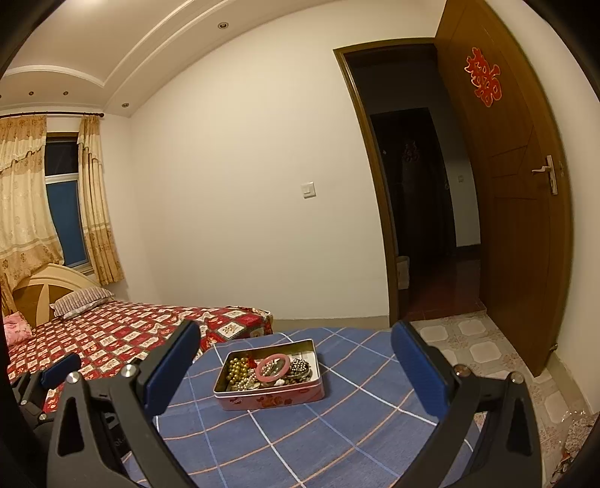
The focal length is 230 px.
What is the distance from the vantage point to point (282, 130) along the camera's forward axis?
1.487 metres

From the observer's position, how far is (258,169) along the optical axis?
1.620 m

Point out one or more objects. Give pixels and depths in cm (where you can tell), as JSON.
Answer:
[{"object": "open pink rectangular metal tin", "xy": [270, 398], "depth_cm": 34.6}, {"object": "open wooden door", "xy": [525, 225]}, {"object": "pink ring bracelet", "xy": [273, 366]}]

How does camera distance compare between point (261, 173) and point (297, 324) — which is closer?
point (261, 173)

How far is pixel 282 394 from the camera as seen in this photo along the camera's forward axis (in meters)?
0.345

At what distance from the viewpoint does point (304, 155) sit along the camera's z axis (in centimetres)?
148.1

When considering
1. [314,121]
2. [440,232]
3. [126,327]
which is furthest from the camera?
[440,232]

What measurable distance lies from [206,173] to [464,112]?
82.50 inches

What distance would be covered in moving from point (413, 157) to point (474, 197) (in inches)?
41.28

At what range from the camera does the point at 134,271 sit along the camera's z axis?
214.0 cm

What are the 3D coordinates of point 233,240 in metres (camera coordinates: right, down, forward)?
(-0.489, -0.125, 1.824)

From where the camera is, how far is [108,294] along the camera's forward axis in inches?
58.09

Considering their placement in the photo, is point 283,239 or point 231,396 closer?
point 231,396

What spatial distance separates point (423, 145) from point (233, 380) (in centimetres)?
327.6

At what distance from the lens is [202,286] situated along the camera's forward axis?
2.065 m

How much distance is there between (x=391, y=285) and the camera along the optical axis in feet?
4.873

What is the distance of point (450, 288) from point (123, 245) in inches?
135.50

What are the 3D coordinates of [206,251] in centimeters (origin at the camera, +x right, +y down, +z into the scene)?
(-77.9, -4.0, 195.6)
